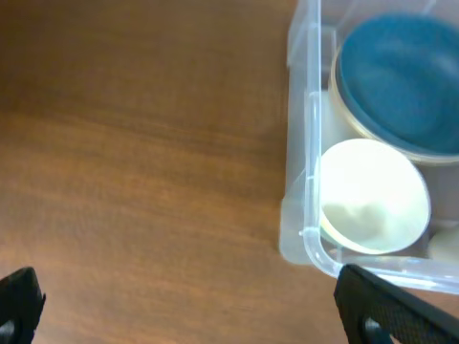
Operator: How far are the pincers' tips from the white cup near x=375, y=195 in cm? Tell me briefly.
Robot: approx 34.4 cm
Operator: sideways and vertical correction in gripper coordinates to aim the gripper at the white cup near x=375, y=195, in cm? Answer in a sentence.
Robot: It's 21.5 cm to the right and 11.1 cm down.
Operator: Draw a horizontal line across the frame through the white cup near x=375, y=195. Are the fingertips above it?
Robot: No.
